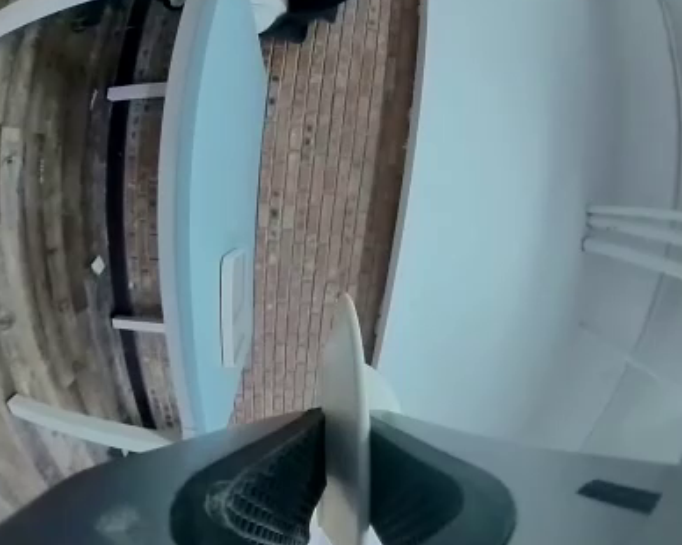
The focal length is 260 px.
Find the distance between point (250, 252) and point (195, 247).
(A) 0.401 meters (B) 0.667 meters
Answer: B
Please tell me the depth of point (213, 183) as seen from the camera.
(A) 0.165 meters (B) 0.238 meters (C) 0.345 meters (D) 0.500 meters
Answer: D
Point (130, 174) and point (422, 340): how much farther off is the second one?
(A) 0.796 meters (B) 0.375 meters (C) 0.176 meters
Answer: B
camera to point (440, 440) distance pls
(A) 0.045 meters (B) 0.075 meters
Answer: B
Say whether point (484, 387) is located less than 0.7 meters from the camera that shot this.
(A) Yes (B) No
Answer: B
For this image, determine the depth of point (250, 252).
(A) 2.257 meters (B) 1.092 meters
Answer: B
